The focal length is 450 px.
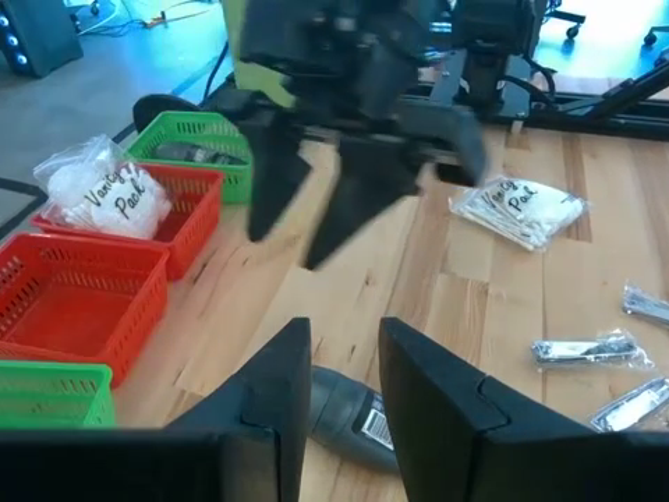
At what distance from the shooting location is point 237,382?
70 mm

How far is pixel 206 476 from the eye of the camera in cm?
3.4

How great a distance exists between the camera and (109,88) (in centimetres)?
288.2

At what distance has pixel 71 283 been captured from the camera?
40.7 cm

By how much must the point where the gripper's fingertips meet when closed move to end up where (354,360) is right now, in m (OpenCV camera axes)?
(0.011, 0.064, 0.239)

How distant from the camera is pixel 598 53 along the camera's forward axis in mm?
2951

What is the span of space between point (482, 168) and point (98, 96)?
10.339ft

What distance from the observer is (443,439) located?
68 mm

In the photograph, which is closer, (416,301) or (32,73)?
(416,301)

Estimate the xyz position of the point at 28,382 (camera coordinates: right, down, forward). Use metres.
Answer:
(-0.208, 0.090, 0.292)

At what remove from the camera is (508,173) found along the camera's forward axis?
52.7 cm

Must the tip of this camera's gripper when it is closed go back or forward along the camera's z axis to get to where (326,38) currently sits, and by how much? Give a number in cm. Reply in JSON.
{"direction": "forward", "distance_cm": 10.9}

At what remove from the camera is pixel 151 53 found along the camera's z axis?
10.919 ft

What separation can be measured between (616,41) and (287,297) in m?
3.610

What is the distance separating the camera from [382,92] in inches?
10.01

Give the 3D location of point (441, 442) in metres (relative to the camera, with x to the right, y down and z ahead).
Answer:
(0.016, 0.029, 0.069)

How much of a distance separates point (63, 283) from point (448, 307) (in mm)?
351

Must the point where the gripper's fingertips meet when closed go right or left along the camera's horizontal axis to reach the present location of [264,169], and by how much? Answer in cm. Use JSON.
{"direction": "left", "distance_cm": 4.9}

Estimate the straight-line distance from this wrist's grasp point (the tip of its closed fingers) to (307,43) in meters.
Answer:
0.158

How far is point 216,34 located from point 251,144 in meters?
3.798

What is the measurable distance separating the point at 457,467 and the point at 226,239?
416 mm

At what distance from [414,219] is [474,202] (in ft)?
0.207

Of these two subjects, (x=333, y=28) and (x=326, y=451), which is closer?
(x=333, y=28)

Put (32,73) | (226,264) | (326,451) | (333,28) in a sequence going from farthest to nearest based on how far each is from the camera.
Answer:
(32,73) → (226,264) → (326,451) → (333,28)

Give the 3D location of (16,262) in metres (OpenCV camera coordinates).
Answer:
(-0.281, 0.010, 0.380)

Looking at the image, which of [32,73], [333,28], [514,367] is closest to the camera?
[333,28]

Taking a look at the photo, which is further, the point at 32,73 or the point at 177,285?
the point at 32,73
